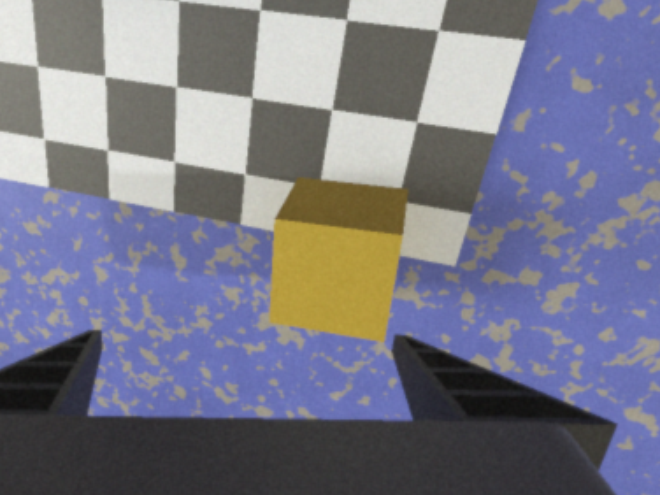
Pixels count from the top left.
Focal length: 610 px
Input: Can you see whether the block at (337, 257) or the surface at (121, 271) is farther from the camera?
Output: the surface at (121, 271)
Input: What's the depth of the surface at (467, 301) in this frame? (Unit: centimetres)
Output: 30.9 cm
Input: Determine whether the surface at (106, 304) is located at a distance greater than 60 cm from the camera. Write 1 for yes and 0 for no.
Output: 0
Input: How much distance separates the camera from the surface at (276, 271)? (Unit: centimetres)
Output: 25.6 cm
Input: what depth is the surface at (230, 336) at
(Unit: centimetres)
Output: 33.9 cm
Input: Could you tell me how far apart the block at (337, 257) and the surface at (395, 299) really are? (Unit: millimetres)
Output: 75 mm
